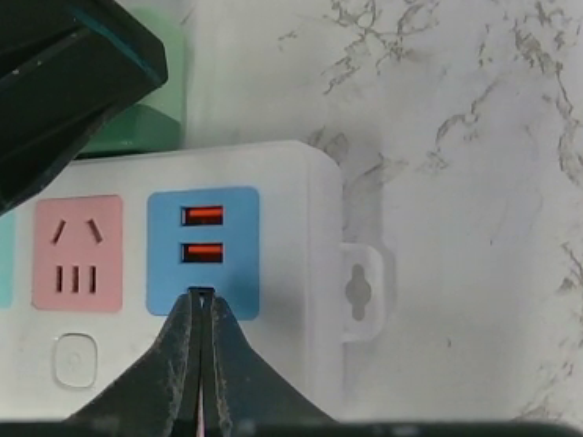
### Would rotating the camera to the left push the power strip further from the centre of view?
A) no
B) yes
A

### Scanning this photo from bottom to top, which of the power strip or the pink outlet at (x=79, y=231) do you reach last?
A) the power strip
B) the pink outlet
B

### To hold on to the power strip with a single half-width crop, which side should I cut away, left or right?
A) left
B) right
B

